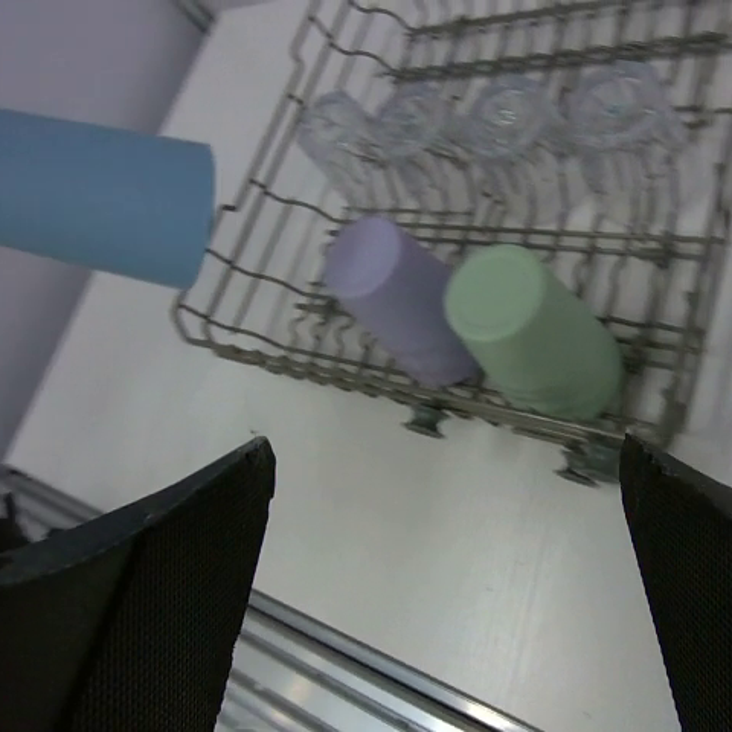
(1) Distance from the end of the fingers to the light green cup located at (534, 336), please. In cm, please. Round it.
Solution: 18 cm.
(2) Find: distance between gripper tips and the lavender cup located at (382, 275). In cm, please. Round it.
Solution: 23 cm.
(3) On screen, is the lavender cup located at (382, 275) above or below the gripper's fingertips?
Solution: Above.
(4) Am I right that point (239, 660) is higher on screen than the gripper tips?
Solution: No.
